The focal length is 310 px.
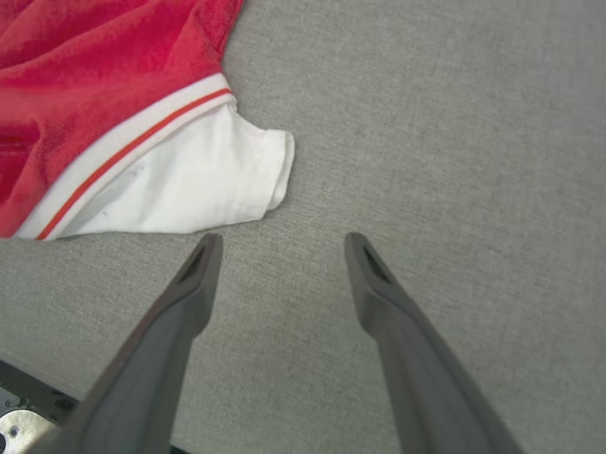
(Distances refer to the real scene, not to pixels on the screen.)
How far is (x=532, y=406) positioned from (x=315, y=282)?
0.427ft

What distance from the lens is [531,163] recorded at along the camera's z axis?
185mm

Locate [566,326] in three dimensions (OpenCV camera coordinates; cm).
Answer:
(14.2, 5.4, 17.1)

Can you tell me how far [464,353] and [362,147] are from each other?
0.124 meters

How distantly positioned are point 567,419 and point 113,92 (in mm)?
295

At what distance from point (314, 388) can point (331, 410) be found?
0.047 ft

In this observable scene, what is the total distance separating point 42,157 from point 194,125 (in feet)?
0.250

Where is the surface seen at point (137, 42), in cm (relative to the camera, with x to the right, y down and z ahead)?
(-9.9, -11.1, 17.3)

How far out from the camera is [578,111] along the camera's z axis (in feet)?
0.638

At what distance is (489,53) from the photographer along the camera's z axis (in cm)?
19.7

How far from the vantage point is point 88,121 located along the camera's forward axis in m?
0.144

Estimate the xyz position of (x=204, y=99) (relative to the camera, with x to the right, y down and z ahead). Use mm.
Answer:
(-53, -68, 159)

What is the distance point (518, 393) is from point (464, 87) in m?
0.175

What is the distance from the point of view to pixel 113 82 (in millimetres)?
168

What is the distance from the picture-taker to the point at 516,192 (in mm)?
181

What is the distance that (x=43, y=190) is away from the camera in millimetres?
145

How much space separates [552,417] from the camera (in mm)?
163

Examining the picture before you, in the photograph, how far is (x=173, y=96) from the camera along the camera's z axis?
0.155 metres
